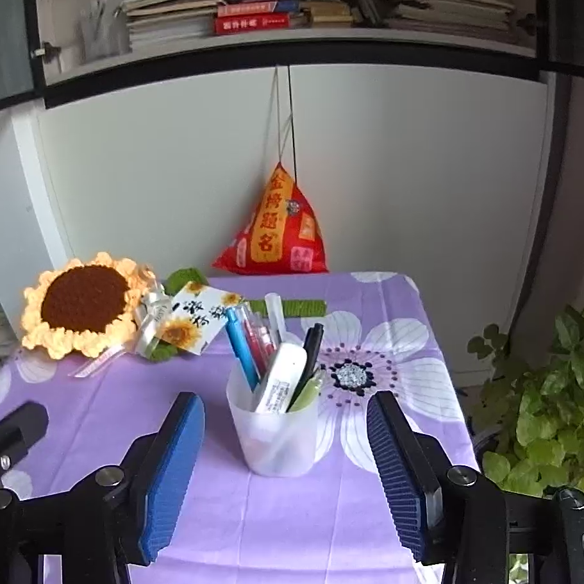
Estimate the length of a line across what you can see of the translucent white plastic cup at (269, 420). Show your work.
Actual span ≈ 6.3 cm
Opposite edges: (233, 420), (317, 422)
Apparent span = sqrt((317 - 233)^2 + (422 - 420)^2) = 84 px
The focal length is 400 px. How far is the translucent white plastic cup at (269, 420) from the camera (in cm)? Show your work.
Distance from the camera = focal length * actual span / apparent span = 400 * 6.3 / 84 = 30.0 cm
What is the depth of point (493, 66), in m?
0.588
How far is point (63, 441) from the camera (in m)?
0.354
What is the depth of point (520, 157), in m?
0.668
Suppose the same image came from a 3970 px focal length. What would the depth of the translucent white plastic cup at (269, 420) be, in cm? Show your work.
Distance from the camera = focal length * actual span / apparent span = 3970 * 6.3 / 84 = 297.8 cm
